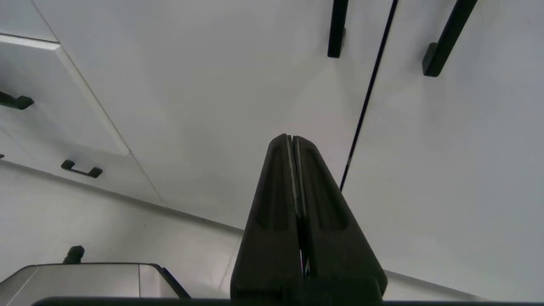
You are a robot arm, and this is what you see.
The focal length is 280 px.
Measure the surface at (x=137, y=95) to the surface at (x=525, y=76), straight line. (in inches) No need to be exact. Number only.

17

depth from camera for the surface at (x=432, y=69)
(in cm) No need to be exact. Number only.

22

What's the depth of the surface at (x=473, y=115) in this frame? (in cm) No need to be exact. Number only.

27

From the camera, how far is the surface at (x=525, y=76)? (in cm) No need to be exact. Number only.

23

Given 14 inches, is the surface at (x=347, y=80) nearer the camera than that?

yes

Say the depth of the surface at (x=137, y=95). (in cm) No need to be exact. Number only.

39

